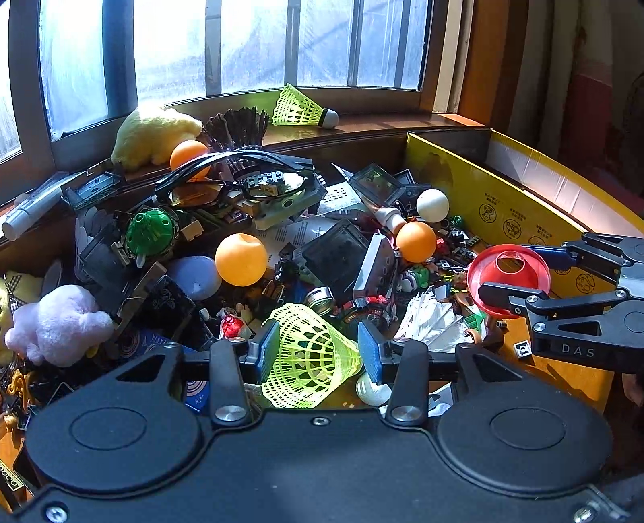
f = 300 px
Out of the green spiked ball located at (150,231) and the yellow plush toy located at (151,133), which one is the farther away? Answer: the yellow plush toy
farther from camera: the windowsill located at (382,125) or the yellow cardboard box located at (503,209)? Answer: the windowsill
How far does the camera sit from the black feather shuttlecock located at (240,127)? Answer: approximately 26.5 cm
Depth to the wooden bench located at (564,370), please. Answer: approximately 20.2 cm
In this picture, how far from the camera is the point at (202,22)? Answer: approximately 26.9 cm
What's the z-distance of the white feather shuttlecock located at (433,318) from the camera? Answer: approximately 19.3 cm
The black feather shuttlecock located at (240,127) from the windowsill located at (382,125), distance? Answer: approximately 24.9 cm
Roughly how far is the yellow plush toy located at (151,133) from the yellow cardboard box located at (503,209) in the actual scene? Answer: approximately 41.4 cm
